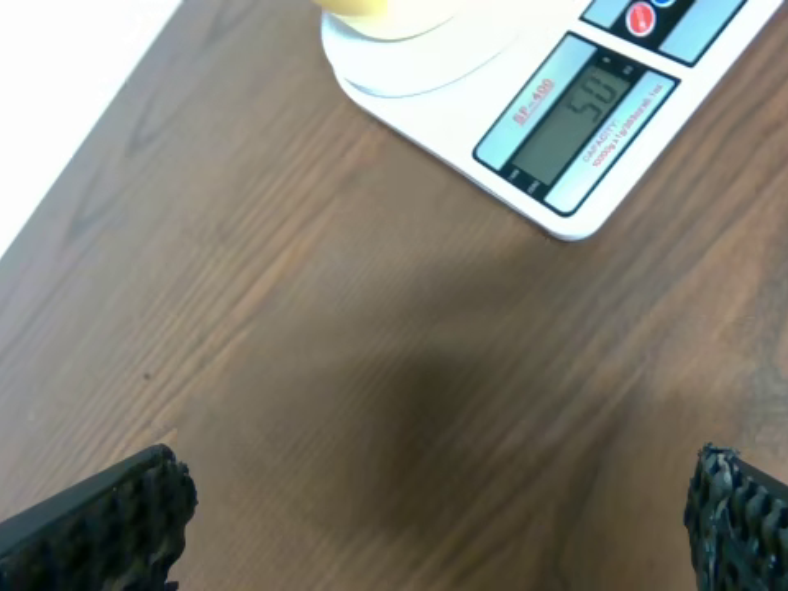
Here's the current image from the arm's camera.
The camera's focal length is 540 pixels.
To be in line with the display at (580,115), the fingertips should slide 5.6 cm right.
The up/down move of the end effector in its own frame that lines it up with the display at (580,115) is 4.3 cm up.
The remaining forward travel before the fingers are even with the display at (580,115) is 15.6 cm.
